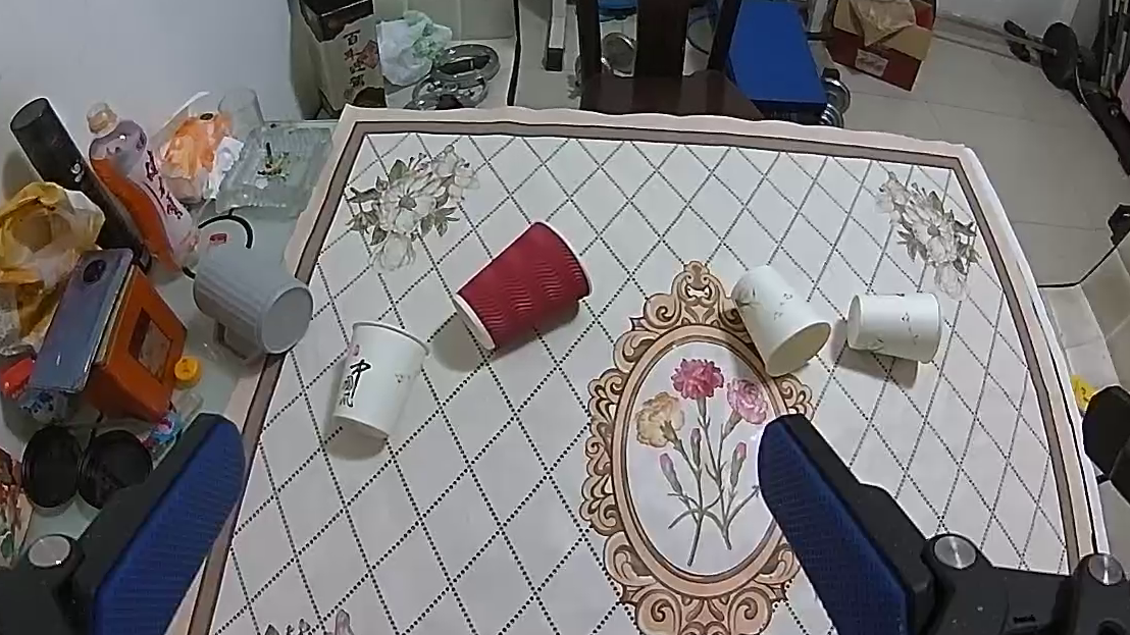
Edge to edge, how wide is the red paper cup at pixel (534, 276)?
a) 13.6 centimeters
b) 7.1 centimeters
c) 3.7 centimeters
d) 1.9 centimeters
b) 7.1 centimeters
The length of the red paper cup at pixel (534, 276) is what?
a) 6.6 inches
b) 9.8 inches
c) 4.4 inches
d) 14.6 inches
c) 4.4 inches
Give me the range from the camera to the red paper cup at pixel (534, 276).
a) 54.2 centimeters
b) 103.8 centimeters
a) 54.2 centimeters
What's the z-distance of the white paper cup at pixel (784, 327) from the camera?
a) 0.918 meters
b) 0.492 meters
b) 0.492 meters
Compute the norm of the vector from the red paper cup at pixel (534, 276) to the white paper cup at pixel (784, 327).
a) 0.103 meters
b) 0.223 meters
b) 0.223 meters
